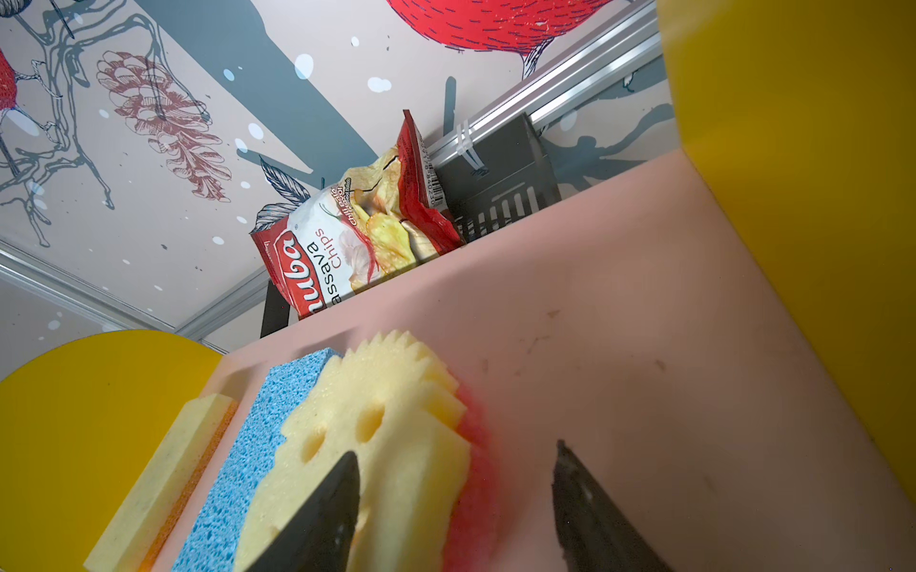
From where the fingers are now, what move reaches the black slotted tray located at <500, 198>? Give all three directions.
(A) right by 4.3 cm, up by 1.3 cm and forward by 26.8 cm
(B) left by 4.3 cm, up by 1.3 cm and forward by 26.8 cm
A
